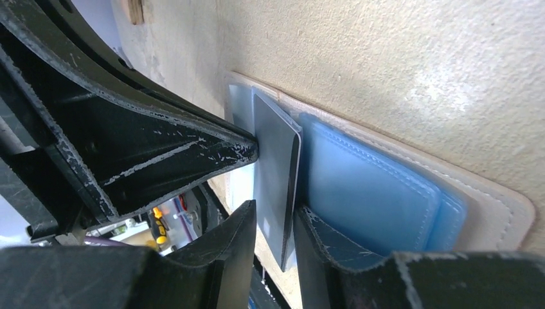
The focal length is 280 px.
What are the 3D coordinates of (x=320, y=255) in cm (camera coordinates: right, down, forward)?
(1.1, 2.5, 7.3)

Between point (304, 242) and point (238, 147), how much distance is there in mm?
79

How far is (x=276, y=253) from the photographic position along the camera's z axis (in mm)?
169

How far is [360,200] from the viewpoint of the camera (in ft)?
0.344

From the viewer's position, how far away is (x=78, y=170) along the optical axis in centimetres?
11.8

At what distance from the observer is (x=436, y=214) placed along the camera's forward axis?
8.1 centimetres

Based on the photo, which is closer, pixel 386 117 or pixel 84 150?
pixel 386 117

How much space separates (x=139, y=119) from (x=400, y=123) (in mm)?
111

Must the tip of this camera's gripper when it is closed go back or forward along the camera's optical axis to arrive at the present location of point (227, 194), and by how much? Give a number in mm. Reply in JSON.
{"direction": "forward", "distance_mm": 104}

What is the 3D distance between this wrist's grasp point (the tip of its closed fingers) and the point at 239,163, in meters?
0.032

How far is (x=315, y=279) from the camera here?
2.56 inches

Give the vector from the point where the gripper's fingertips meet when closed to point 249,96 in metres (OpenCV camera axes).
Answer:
(-0.014, -0.061, 0.007)

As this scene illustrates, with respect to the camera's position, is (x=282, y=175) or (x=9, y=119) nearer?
(x=9, y=119)

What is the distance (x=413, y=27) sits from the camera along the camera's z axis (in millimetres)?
75

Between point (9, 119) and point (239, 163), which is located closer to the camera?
point (9, 119)

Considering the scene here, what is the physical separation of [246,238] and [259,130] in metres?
0.070

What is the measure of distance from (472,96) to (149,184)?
14.3 cm

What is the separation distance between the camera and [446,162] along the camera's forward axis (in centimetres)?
7.9

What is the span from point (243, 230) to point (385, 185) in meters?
0.050

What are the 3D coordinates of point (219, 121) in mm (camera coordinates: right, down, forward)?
(-31, -20, 151)

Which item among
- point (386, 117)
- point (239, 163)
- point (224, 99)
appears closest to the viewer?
point (386, 117)

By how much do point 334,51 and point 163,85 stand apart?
277 millimetres

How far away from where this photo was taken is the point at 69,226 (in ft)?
0.388

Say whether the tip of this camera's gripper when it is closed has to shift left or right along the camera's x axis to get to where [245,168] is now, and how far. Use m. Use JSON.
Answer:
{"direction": "left", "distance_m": 0.021}

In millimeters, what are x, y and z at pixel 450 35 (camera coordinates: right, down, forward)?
(43, -31, 69)

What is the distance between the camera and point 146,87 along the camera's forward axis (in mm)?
134

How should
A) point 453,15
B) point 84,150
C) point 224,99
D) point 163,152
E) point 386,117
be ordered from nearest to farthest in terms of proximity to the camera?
point 453,15 < point 386,117 < point 84,150 < point 163,152 < point 224,99
